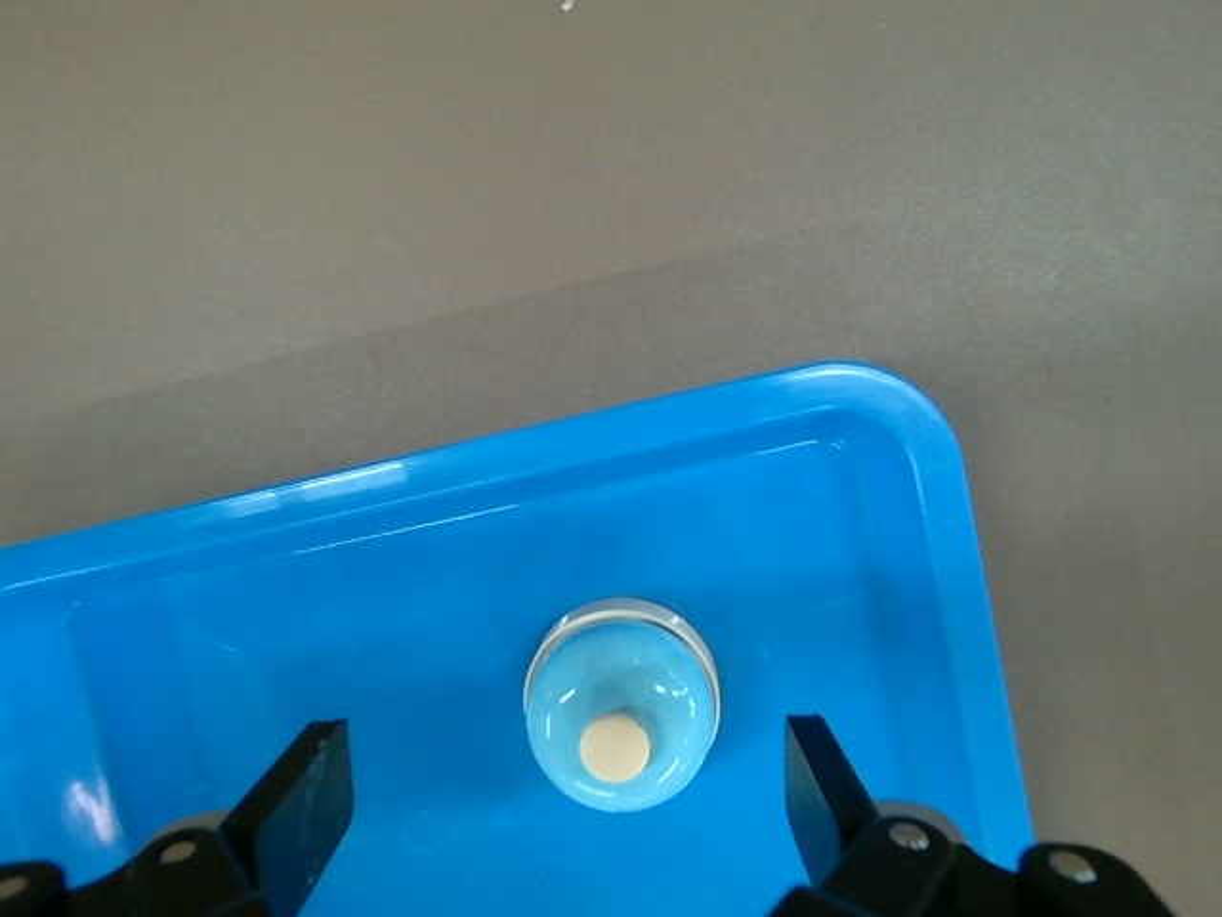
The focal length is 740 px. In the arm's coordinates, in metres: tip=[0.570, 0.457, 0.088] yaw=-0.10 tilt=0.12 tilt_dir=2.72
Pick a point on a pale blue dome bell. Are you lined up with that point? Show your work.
Pale blue dome bell: at (621, 698)
Spot straight below the gripper: (602, 639)
Offset right in the picture: about 0.006 m
Offset up in the picture: about -0.014 m
Picture right, in the arm's axes = (cos(yaw), sin(yaw)) = (cos(-0.10), sin(-0.10)) = (0.995, -0.100)
Picture up, in the arm's axes = (-sin(yaw), cos(yaw)) = (0.100, 0.995)
Move = offset right * picture right + offset up * picture up = 0.006 * (0.995, -0.100) + (-0.014) * (0.100, 0.995) = (0.005, -0.015) m
Target = tip + move = (0.570, 0.457) + (0.005, -0.015) = (0.575, 0.442) m
Distance to move = sqrt(0.005^2 + (-0.015)^2) = 0.016 m
Lined up (within 0.02 m)? 0.016 < 0.02, so yes
